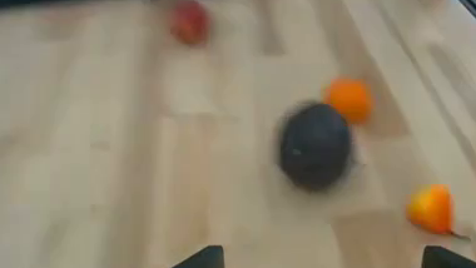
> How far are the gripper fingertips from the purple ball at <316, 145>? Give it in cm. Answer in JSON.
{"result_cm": 18.6}
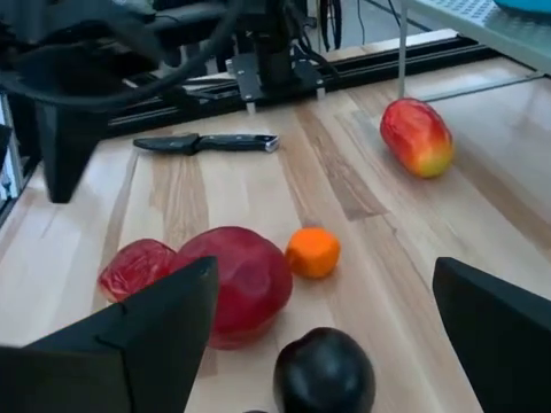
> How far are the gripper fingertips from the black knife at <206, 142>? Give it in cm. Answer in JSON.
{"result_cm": 40.3}
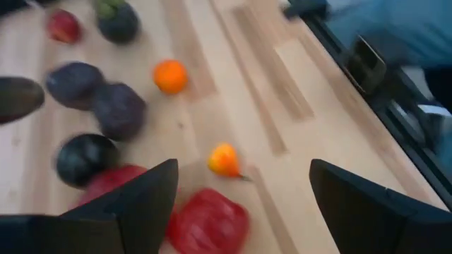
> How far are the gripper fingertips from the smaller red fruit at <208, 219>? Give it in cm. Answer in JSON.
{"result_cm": 7.5}
